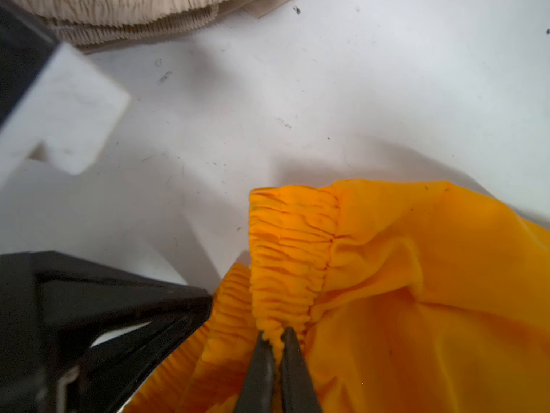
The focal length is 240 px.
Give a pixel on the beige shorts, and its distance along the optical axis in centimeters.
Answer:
[140,7], 13.5 centimeters

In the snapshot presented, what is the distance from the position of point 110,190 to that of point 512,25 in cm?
34.0

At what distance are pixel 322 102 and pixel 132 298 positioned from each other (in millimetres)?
157

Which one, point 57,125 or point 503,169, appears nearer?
point 57,125

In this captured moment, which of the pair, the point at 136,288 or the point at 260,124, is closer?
the point at 136,288

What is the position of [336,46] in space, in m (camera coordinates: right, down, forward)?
(0.047, -0.113, 0.180)

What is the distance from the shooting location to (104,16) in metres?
0.14

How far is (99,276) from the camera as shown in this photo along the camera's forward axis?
10.5 centimetres

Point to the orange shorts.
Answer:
(439, 287)

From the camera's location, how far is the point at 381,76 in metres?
0.18

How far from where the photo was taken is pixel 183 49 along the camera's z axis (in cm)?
16.6

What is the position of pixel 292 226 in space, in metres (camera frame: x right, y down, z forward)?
(0.009, 0.009, 0.123)

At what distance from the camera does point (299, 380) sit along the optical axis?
6.8 centimetres

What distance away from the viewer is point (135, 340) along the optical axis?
0.12 m

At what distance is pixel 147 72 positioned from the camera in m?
0.16

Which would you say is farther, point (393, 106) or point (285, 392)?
point (393, 106)

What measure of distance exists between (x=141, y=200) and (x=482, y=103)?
26.2cm

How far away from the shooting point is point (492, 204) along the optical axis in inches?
5.59

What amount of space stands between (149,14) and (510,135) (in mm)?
269
